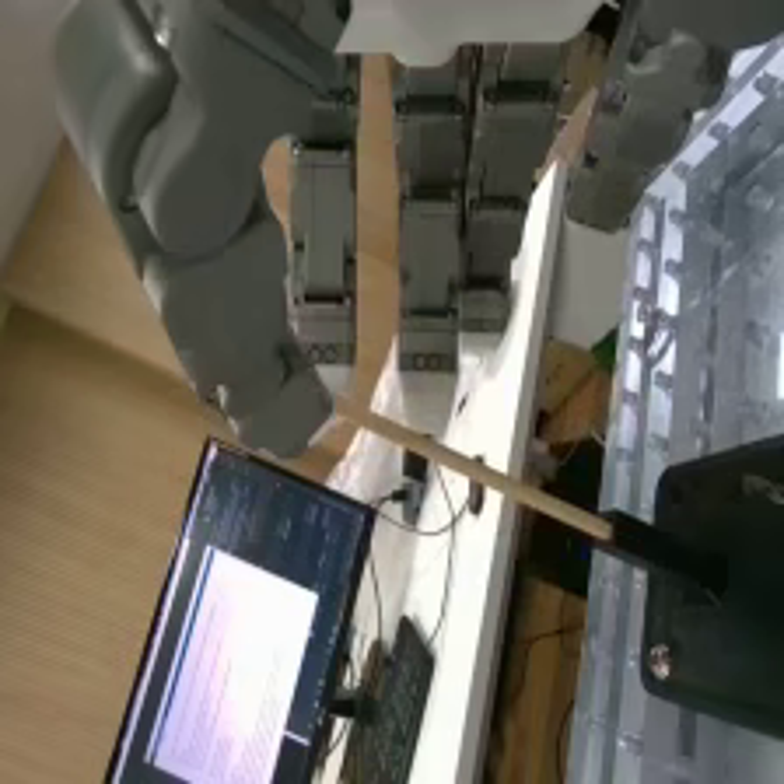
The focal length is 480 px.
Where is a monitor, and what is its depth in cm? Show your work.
Pixel: (239, 673)
Edges: (159, 611), (337, 664)
Span in pixels = sqrt((337 - 159)^2 + (664 - 611)^2) = 186 px
True span ≈ 31.6 cm
Depth = focal length * true span / span in pixels = 480 * 31.6 / 186 = 81.5 cm
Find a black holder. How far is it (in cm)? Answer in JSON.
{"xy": [712, 551], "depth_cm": 17.0}
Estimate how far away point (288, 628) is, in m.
0.821
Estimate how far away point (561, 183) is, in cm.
66.5
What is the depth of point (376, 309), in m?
2.518
